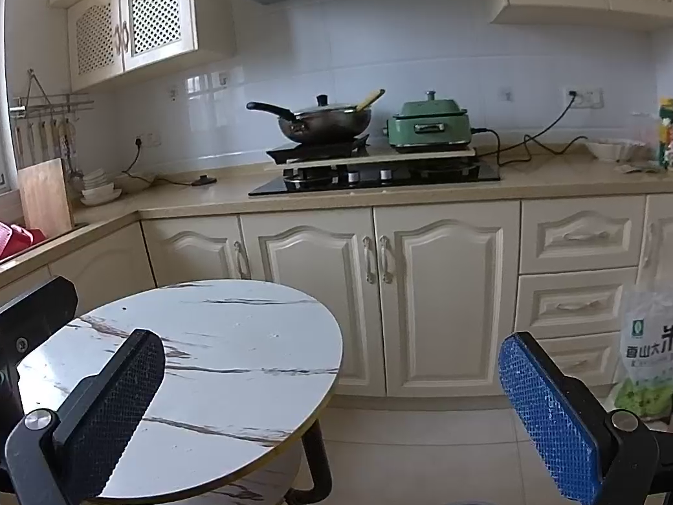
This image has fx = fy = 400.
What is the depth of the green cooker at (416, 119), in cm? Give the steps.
True span ≈ 22.2 cm
Opposite edges: (388, 121), (468, 117)
Span in the image = sqrt((468 - 388)^2 + (121 - 117)^2) = 80 px
Depth = focal length * true span / span in the image = 400 * 22.2 / 80 = 111.0 cm
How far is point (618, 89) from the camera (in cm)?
121.4
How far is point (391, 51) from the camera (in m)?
1.418
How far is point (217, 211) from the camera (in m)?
1.160
